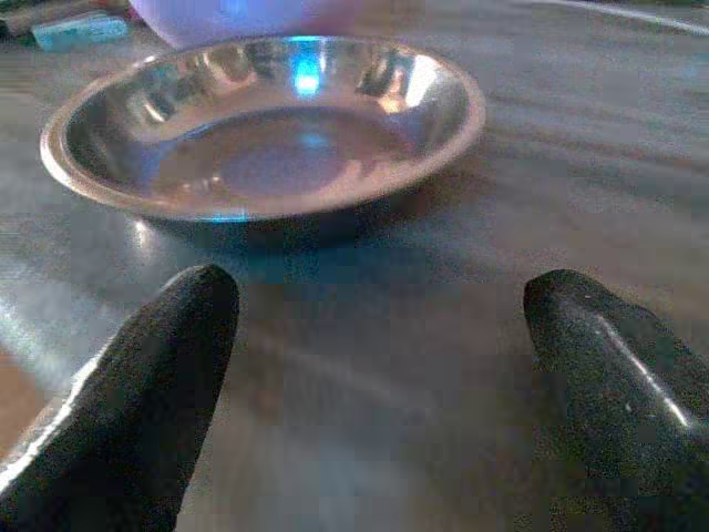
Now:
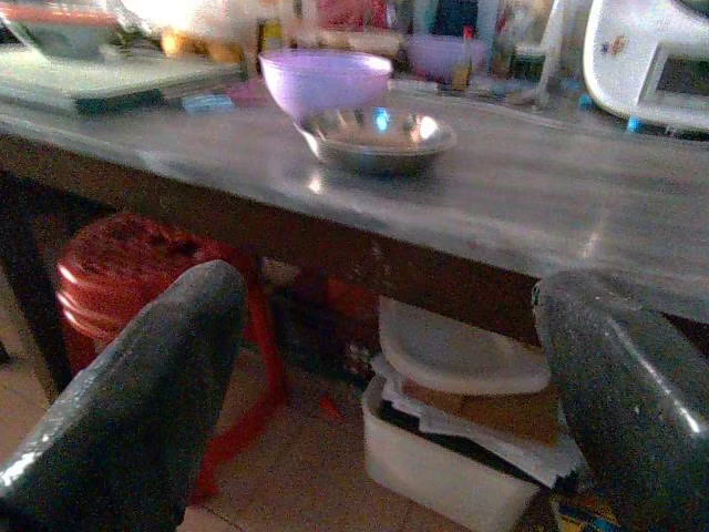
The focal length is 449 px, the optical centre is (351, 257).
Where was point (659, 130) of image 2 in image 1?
out of view
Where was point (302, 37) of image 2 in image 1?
out of view
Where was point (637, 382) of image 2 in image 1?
on the gripper
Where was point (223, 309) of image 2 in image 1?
on the gripper
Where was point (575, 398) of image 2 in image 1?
on the gripper
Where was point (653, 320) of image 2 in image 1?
on the gripper
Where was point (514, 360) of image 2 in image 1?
hidden
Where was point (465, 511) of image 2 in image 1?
out of view
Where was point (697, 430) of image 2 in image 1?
on the gripper
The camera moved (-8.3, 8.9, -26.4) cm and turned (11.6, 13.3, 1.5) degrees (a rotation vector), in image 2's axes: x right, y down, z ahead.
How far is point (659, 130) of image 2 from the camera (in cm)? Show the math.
In image 1: out of view, so can't triangulate
Estimated depth ≈ 55.2 cm
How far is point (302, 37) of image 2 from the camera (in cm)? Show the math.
In image 1: out of view, so can't triangulate
Estimated depth ≈ 73.9 cm
